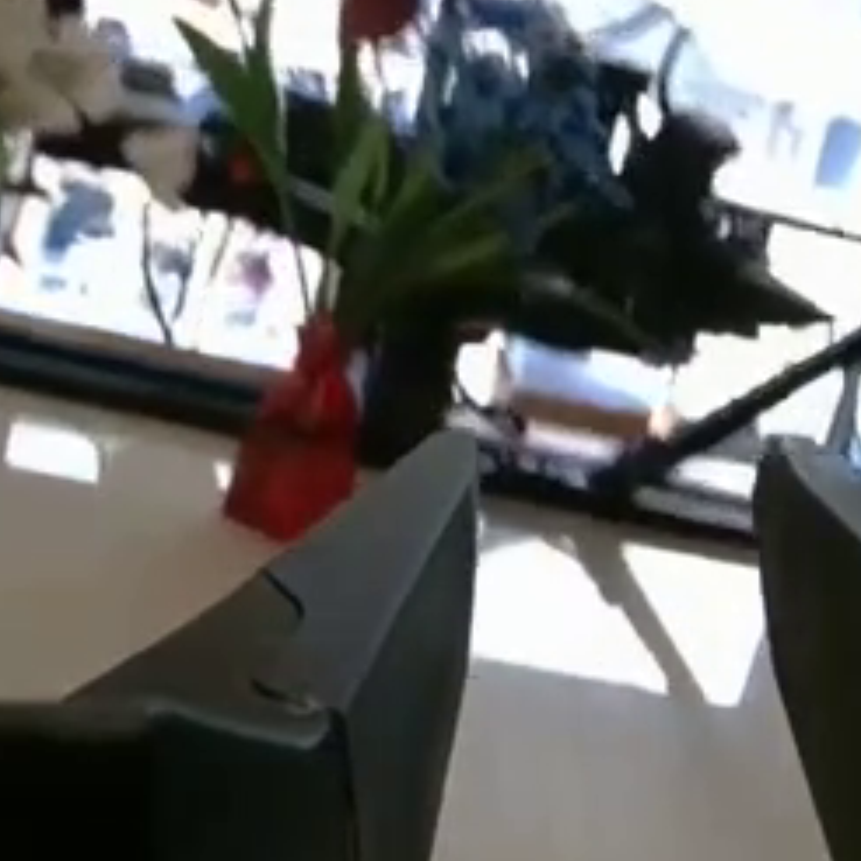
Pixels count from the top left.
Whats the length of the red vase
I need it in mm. 100 mm
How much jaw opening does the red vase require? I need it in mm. 57 mm
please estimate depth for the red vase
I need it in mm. 589 mm
